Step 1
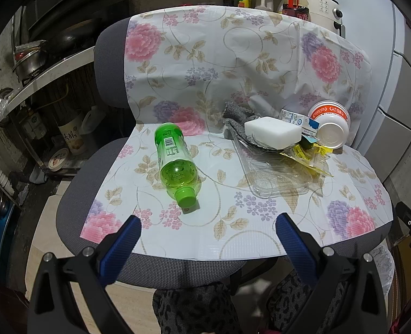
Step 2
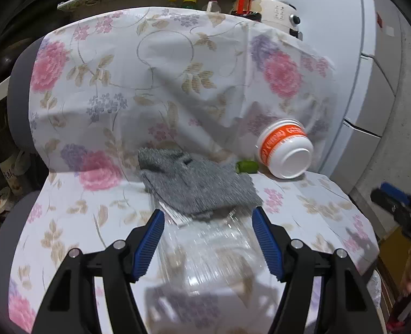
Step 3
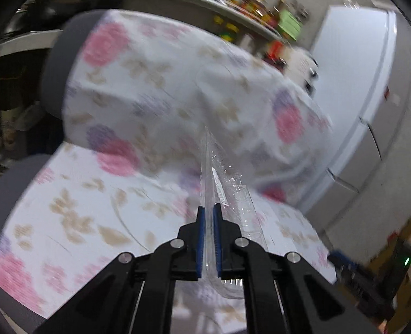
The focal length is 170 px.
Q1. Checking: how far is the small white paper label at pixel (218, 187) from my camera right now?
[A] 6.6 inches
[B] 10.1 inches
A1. A

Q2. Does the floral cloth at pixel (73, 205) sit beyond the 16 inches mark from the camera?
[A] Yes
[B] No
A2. B

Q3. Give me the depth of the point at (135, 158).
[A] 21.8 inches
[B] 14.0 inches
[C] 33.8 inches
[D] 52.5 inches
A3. B

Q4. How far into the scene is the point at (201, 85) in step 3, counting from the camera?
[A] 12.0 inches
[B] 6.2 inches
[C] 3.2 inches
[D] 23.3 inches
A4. A

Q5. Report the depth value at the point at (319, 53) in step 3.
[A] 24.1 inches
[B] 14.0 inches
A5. A

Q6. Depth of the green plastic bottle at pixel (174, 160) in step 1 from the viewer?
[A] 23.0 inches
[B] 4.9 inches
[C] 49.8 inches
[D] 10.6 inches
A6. D

